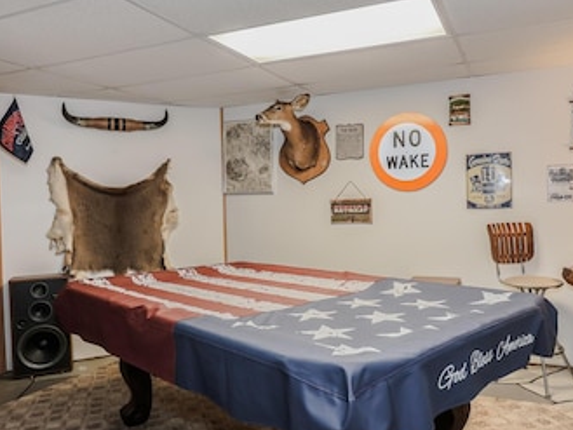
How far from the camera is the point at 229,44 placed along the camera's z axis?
3.48 meters

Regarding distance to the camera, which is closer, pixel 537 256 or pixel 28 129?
pixel 537 256

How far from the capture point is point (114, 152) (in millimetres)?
5061

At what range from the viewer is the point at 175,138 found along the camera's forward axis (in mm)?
5284

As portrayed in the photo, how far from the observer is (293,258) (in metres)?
5.03

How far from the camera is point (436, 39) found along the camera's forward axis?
10.6 feet

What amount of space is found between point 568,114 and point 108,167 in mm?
3966

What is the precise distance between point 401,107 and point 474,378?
3172 mm

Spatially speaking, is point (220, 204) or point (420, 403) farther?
point (220, 204)

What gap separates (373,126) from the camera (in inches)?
180

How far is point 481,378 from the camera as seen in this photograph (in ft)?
5.58

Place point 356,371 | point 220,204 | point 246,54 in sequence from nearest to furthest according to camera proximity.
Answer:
point 356,371
point 246,54
point 220,204

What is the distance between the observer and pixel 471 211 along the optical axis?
412 cm

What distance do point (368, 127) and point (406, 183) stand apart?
614 millimetres

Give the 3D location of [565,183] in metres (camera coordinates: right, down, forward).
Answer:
(2.15, -0.24, 3.74)

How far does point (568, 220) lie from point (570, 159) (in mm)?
465

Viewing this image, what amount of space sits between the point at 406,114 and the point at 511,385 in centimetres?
237

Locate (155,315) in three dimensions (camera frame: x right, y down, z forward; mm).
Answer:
(-512, 413, 2154)

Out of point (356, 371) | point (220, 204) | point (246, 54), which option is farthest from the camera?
point (220, 204)

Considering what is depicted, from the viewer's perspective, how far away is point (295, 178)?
4.98 meters

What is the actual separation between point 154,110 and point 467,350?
4.31 m

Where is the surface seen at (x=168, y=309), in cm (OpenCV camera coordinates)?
(-48, 40, 224)

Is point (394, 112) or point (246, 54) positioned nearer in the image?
point (246, 54)
